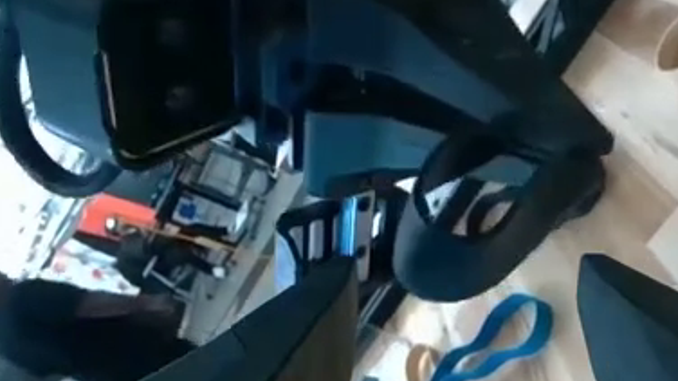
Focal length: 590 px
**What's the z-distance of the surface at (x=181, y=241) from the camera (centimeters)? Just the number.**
556.6

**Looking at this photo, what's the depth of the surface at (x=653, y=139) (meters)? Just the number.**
0.349

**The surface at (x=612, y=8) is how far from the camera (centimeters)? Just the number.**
45.1

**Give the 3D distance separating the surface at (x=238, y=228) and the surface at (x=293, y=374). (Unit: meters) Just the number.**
5.799

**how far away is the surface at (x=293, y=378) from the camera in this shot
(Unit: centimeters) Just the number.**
6.9

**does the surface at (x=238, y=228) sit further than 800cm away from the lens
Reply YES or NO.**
NO

